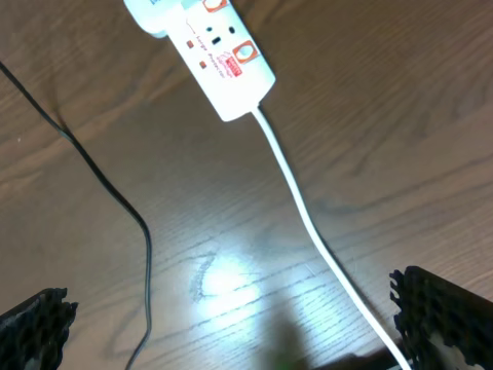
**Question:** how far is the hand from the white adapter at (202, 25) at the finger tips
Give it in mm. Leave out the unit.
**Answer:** 275

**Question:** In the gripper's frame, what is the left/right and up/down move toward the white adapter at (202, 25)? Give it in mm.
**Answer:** left 16 / up 77

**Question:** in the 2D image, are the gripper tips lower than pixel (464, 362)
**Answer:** no

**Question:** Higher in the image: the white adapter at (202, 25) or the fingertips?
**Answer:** the white adapter at (202, 25)

